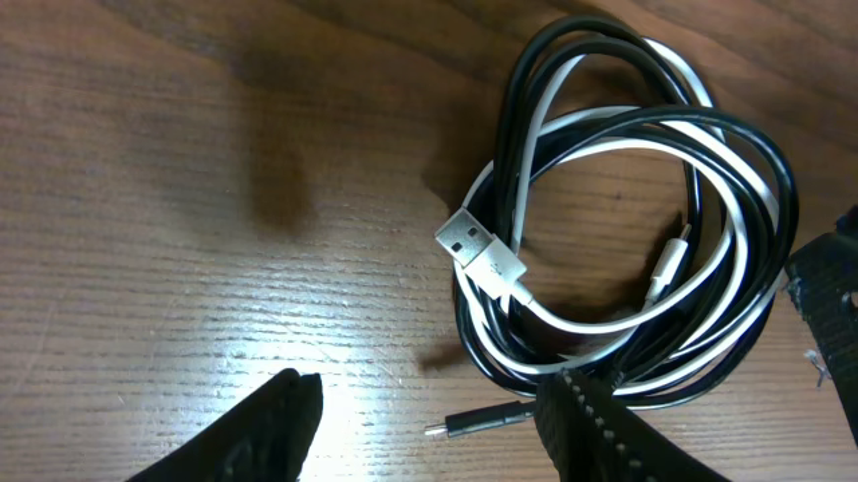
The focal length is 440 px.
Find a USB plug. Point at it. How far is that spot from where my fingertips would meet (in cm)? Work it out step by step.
Where the fingertips would meet: pixel (428, 395), depth ~ 9.5 cm
USB plug: pixel (492, 267), depth ~ 12.2 cm
Forward = object depth - fingertip depth = 12.2 - 9.5 = 2.7 cm
Right of the fingertips ~ 1.8 cm
Down from the fingertips ~ -2.7 cm
Straight-line distance = sqrt(forward**2 + right**2 + down**2) = sqrt(2.7**2 + 1.8**2 + (-2.7)**2) = 4.2 cm
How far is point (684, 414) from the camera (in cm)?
19.4
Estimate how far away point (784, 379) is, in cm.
20.6
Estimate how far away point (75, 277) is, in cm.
11.7
